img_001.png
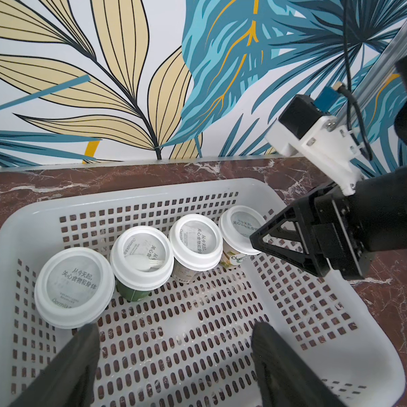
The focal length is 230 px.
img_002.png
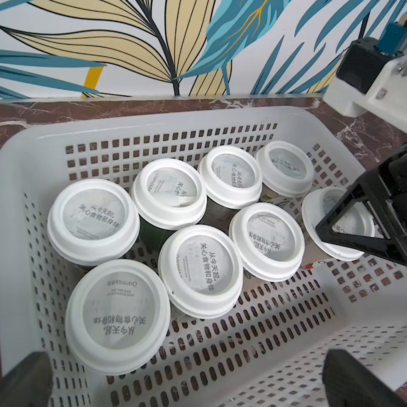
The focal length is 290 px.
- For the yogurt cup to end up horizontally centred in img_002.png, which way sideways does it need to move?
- right
